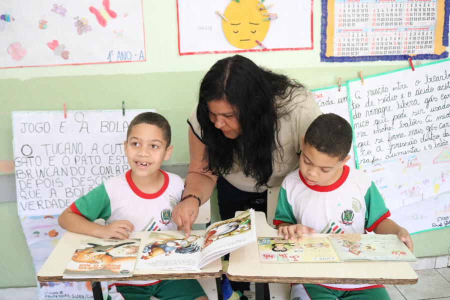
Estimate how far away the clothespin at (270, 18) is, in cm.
209.6
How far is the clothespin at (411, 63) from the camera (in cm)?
227.1
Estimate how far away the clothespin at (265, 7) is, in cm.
208.6
